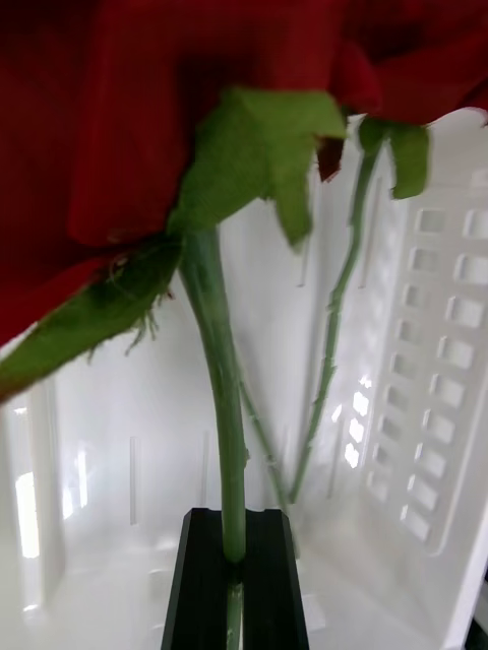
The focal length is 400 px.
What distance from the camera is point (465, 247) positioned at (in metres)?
0.244

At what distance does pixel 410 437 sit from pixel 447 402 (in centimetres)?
4.4

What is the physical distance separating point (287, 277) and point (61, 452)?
188 millimetres

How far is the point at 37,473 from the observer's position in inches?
9.91

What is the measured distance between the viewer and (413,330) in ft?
0.927

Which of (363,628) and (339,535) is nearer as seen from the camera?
(363,628)

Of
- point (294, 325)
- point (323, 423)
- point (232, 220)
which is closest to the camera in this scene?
point (232, 220)

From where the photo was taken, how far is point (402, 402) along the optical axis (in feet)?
0.963

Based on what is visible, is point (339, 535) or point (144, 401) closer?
point (144, 401)

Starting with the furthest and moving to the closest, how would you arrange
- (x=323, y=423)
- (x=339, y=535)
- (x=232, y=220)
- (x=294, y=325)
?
1. (x=339, y=535)
2. (x=323, y=423)
3. (x=294, y=325)
4. (x=232, y=220)

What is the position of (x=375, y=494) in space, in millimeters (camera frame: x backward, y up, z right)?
(-323, -137, 111)

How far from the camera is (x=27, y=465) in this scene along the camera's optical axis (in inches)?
10.04

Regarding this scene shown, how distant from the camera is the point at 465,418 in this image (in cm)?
24.5

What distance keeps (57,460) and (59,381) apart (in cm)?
5.6

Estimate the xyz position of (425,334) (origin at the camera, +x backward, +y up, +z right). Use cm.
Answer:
(-27.3, -0.6, 12.8)

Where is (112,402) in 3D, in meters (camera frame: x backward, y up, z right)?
(-0.261, -0.050, -0.082)

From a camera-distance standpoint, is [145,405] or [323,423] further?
[323,423]

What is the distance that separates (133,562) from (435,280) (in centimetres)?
30.1

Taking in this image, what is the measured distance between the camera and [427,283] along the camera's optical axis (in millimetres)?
270

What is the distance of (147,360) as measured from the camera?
0.850 ft

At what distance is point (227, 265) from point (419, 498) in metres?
0.211

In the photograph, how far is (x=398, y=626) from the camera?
0.287 metres

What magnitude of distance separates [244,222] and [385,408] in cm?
17.9
